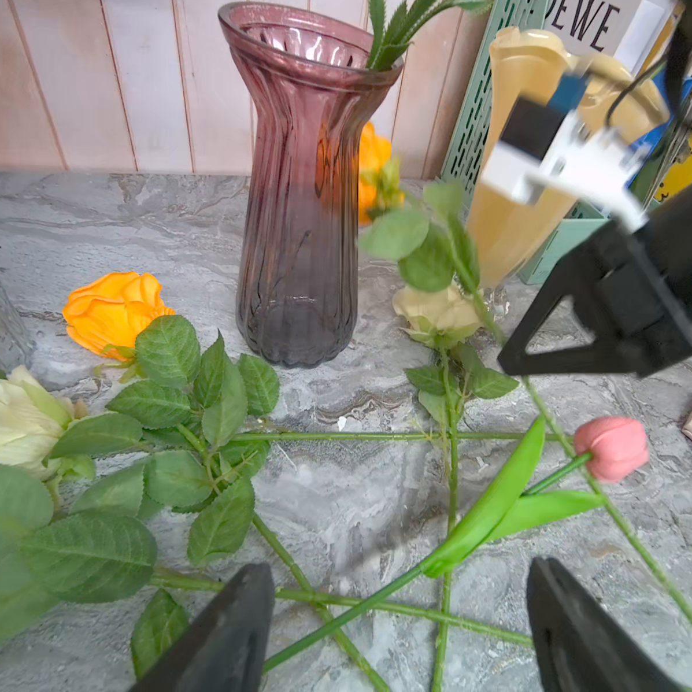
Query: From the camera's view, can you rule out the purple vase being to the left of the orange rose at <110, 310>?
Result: yes
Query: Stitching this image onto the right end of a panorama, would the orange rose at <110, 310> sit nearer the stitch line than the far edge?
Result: yes
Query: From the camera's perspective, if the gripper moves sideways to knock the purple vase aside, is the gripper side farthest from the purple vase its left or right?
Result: right
